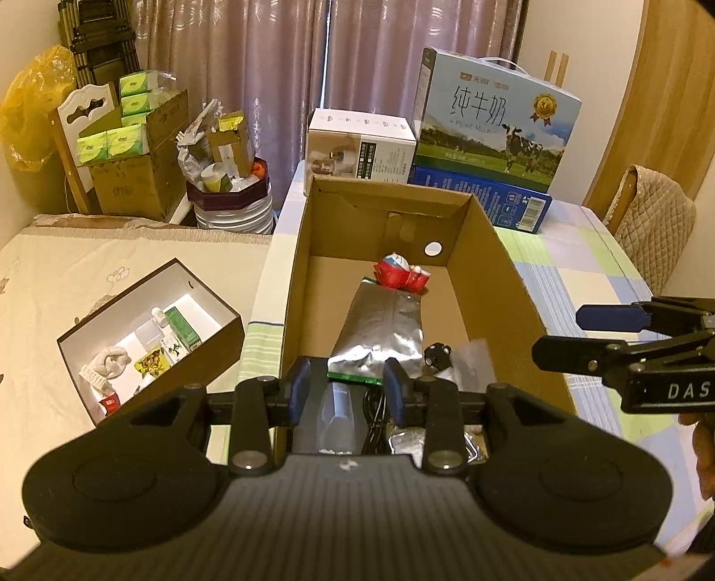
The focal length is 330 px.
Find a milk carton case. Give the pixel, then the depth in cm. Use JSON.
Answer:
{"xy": [496, 130], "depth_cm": 47.4}

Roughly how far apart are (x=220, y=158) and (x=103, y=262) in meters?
0.51

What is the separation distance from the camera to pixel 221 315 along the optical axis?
63.7cm

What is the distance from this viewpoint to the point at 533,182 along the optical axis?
0.53 m

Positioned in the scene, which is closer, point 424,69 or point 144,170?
point 424,69

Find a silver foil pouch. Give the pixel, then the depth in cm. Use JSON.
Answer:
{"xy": [384, 326], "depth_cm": 31.8}

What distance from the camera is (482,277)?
0.38 metres

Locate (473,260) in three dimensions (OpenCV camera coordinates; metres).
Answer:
(0.158, -0.028, 0.404)

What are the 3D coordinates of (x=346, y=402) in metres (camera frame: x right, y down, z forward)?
(-0.003, 0.104, 0.276)

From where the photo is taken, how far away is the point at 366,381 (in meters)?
0.28

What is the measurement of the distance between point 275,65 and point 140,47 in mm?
827

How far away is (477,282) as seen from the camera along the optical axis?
0.39 metres

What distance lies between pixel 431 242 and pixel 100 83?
1657 mm

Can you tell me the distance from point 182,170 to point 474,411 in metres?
1.14

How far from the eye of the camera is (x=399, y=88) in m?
1.33

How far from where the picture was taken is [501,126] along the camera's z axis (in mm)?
468

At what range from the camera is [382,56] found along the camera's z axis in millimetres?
1233

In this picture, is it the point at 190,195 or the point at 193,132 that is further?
the point at 190,195

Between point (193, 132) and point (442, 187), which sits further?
point (193, 132)
